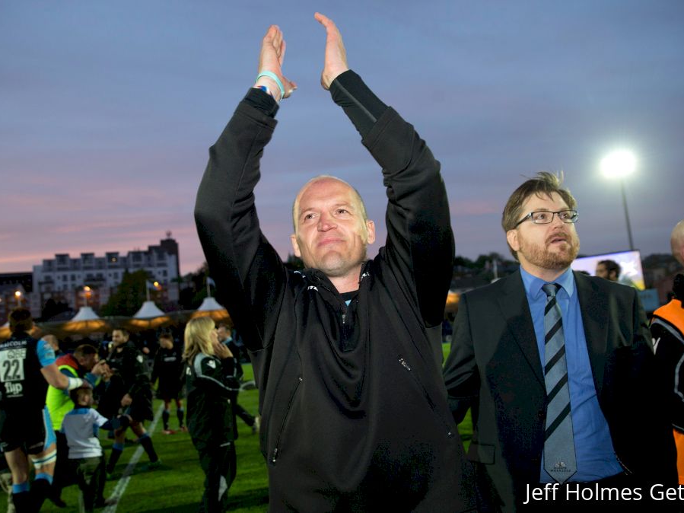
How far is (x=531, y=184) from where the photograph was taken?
3792 millimetres

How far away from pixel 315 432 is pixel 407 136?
3.54ft

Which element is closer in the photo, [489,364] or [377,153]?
[377,153]

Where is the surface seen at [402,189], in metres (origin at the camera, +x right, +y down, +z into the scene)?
(0.21, -0.24, 2.05)

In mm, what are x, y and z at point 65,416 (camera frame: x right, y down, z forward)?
(-3712, 2144, 7711)

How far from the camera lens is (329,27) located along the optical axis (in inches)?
92.5

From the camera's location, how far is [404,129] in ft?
6.87

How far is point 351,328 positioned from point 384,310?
0.14 m

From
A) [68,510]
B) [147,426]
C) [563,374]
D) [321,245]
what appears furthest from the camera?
[147,426]

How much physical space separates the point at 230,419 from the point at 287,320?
577cm

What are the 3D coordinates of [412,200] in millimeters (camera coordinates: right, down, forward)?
(248, -197, 2045)

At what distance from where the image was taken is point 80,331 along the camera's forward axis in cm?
4004

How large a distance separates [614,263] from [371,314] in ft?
24.8

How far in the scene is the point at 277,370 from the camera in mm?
2086

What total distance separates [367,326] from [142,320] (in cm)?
4391

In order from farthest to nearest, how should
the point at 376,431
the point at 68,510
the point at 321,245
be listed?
the point at 68,510 → the point at 321,245 → the point at 376,431

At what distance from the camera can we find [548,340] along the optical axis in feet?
11.3

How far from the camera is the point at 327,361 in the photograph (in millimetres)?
2046

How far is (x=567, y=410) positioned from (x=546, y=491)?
0.45 metres

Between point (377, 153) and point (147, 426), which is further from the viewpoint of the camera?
point (147, 426)

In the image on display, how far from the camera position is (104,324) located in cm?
4110

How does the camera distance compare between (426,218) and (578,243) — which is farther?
(578,243)

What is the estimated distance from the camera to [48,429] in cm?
742
